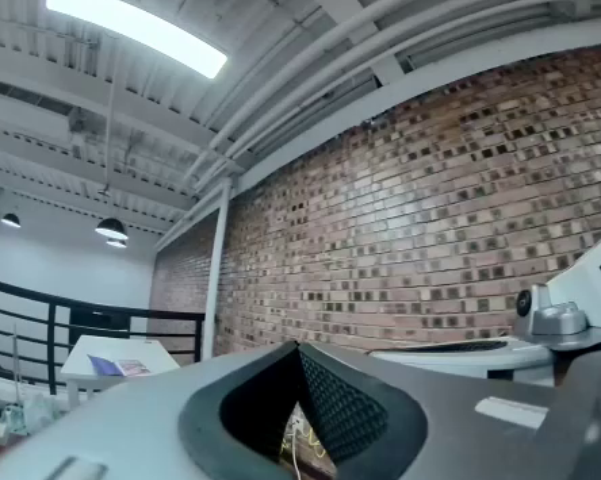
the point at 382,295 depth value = 0.98m
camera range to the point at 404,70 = 1.11m
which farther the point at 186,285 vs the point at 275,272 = The point at 186,285
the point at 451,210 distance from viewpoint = 0.84m
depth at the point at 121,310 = 1.45m
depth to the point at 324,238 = 1.32m
